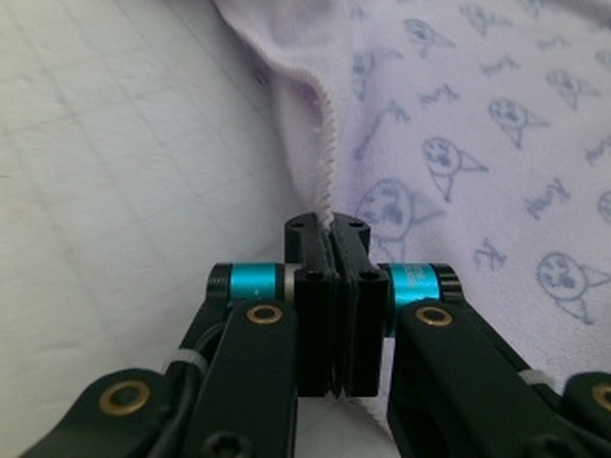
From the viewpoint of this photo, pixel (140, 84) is 14.6 cm away.
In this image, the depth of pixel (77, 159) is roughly 12.4 cm.
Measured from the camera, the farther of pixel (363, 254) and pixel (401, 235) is pixel (401, 235).
